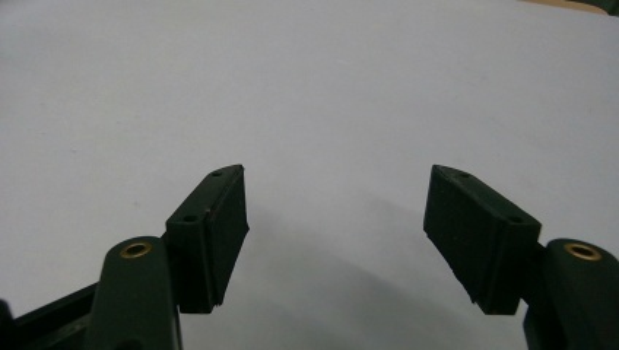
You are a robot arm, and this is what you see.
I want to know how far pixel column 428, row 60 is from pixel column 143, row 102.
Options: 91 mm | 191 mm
191 mm
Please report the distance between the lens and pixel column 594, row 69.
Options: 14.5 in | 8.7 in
8.7 in
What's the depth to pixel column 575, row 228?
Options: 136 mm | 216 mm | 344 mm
136 mm
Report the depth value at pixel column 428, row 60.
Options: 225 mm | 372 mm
225 mm
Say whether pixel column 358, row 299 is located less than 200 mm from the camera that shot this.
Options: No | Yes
Yes
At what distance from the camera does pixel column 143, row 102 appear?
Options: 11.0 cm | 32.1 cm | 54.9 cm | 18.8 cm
18.8 cm
